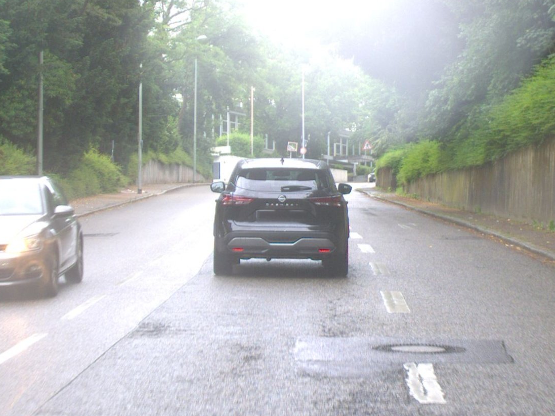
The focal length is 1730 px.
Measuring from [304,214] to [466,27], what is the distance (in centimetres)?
3345

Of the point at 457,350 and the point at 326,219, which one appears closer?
the point at 457,350

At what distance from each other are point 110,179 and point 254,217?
5507 centimetres

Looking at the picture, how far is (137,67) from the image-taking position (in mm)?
69810

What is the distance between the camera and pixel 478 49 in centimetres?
5346

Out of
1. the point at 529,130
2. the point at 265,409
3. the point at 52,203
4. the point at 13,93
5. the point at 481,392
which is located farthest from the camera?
the point at 13,93

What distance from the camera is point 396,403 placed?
11080 millimetres

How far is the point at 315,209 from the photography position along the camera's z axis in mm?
22400

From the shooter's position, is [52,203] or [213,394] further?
[52,203]

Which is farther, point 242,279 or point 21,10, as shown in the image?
point 21,10

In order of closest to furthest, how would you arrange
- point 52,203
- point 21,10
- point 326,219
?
1. point 52,203
2. point 326,219
3. point 21,10

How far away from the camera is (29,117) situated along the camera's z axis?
197 feet

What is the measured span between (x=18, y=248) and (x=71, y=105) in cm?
4280

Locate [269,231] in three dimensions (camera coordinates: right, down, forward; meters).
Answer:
(-0.10, 0.31, 22.37)

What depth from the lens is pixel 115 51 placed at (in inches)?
2670

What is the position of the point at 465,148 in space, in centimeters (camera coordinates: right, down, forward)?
(627, -197, 5789)

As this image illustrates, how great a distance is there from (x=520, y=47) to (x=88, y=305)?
30.5m

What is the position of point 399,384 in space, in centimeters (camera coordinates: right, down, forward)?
(85, 123, 1211)

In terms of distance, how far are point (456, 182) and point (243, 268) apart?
43.4 m

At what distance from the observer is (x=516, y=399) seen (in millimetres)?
11449

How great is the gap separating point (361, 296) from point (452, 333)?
396 cm

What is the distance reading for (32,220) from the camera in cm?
2022

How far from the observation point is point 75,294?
20058mm
